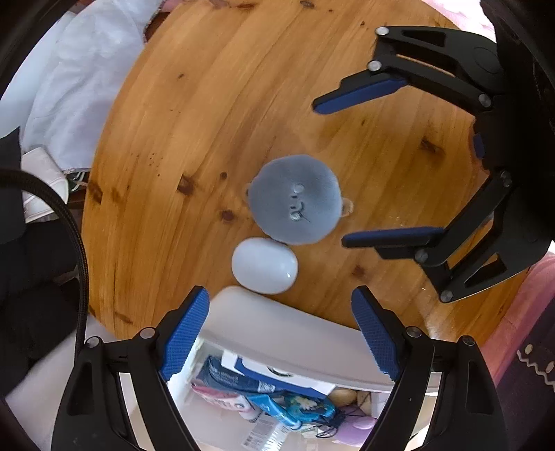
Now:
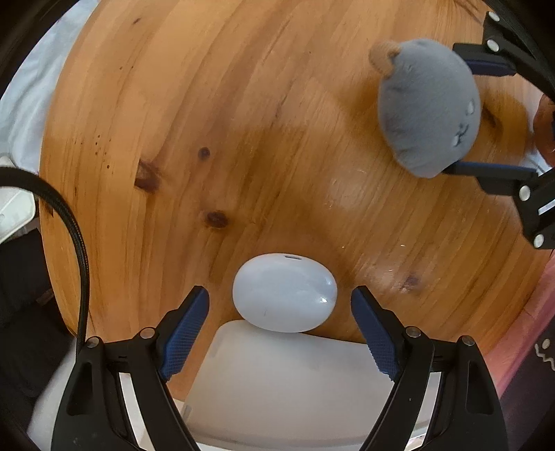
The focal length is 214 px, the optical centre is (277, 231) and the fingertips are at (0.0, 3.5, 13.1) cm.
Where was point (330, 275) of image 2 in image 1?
[295, 257]
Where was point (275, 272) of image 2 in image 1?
[259, 252]
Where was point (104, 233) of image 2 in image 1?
[144, 222]
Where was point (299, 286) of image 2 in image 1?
[273, 263]
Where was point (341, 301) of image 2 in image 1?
[301, 278]
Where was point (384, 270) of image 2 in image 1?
[335, 258]
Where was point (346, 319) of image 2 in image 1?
[312, 295]
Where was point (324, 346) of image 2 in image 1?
[297, 315]
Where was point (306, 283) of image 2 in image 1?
[278, 262]
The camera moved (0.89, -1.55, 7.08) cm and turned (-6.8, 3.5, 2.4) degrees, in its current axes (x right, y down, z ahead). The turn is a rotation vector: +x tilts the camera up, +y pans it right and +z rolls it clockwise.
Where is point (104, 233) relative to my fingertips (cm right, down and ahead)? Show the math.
Match in image 1: (144, 222)
Lens distortion: too large to triangulate
Estimated depth ≈ 13.1 cm
Right of the camera ≈ -14.1 cm
Down from the camera ≈ 0.1 cm
Offset = (right, down, depth) − fingertips = (-14.1, 0.1, 13.1) − (0.0, 3.5, 13.1) = (-14.1, -3.4, 0.0) cm
Would closing now pinch that exact spot? no
